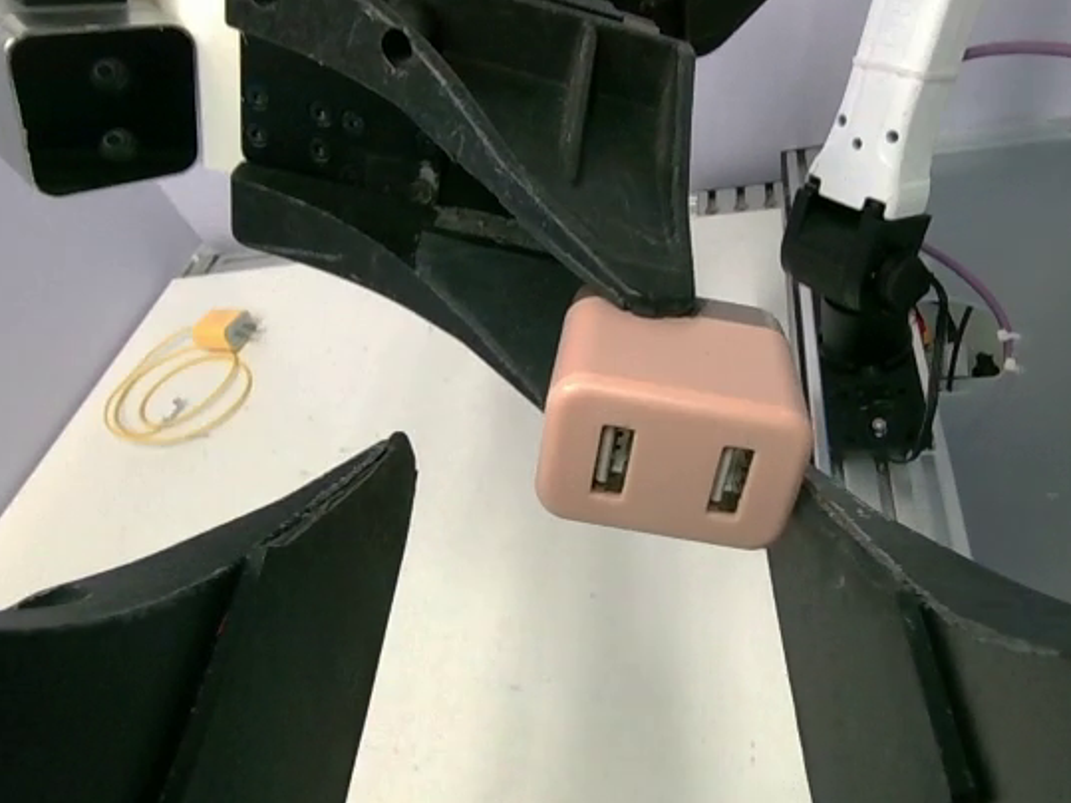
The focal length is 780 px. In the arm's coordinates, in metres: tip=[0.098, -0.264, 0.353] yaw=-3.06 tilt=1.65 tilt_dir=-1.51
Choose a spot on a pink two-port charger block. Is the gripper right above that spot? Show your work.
Pink two-port charger block: pixel (670, 448)
Where the gripper would land: (588, 463)
Offset right in the image ≈ 0.020 m
Offset up in the image ≈ -0.017 m
Image right, in the arm's axes = (cos(yaw), sin(yaw)) = (cos(-3.06), sin(-3.06)) = (-0.997, -0.082)
Image up, in the arm's axes = (-sin(yaw), cos(yaw)) = (0.082, -0.997)
Move = offset right * image right + offset up * image up = 0.020 * (-0.997, -0.082) + (-0.017) * (0.082, -0.997) = (-0.021, 0.015) m
New position = tip + move = (0.098, -0.264) + (-0.021, 0.015) = (0.077, -0.249) m
Length of the move = sqrt((-0.021)^2 + 0.015^2) = 0.026 m
Lined up (within 0.02 m)? 0.026 >= 0.02, so no
